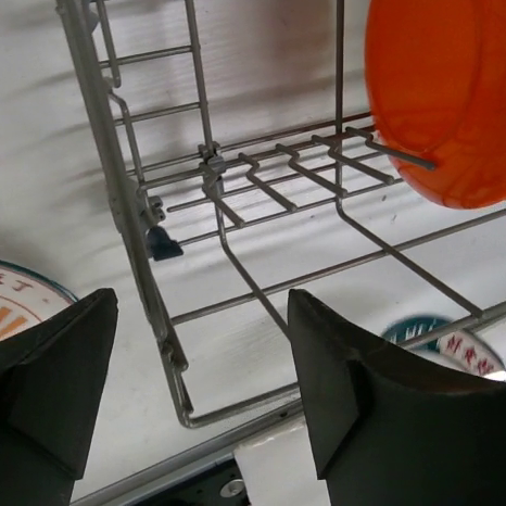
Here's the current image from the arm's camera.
does the gripper need to shift left to line up with the plate near <463, 58>
No
I need the distance between the fingertips and the rack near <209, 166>. Give it in centimeters.
13.6 cm
gripper pushed 3.8 cm where it points... still short of the plate near <463, 58>?
Yes
